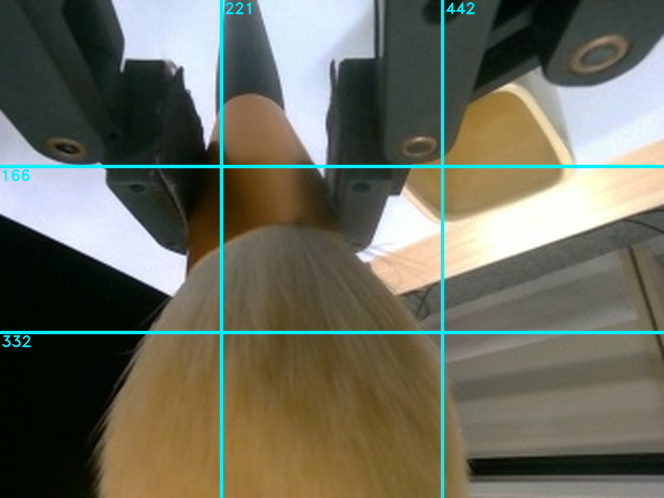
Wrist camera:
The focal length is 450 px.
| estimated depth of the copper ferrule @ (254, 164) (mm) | 85 |
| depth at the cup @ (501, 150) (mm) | 275 |
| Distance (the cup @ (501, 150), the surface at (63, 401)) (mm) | 1109 |
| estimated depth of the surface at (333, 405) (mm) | 52 |
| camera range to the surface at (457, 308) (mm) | 1899 |
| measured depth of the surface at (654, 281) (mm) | 1332 |
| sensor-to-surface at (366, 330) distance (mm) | 61 |
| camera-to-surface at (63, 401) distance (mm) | 1007 |
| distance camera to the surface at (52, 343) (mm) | 1029 |
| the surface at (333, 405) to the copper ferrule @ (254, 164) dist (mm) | 50 |
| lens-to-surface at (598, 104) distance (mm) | 317 |
